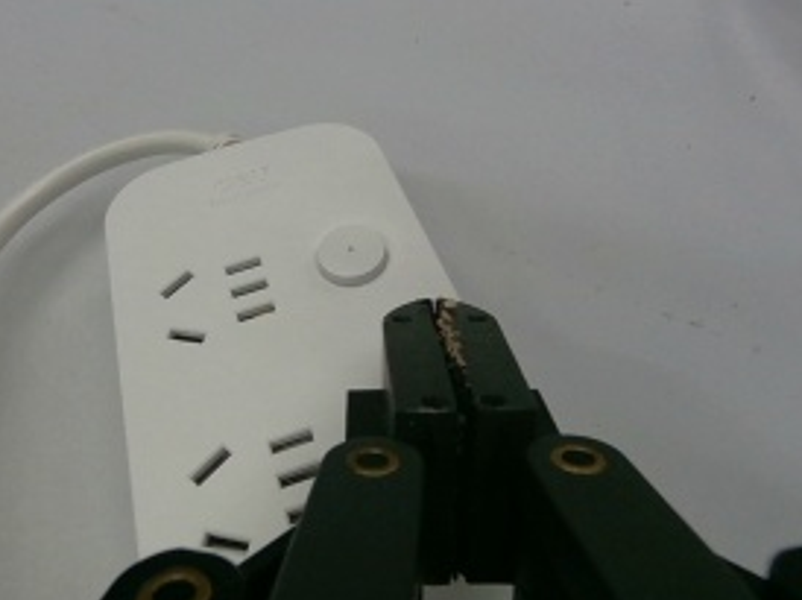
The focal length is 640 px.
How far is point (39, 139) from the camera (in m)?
0.21
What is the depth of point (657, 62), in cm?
21.3
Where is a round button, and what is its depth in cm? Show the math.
Position in the image: (349, 256)
Edge pixels: (317, 256), (387, 256)
Size in pixels = 387 - 317 = 70 px
Physical size ≈ 1.4 cm
Distance from the camera = focal length * physical size / size in pixels = 640 * 1.4 / 70 = 12.8 cm
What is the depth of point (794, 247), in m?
0.17
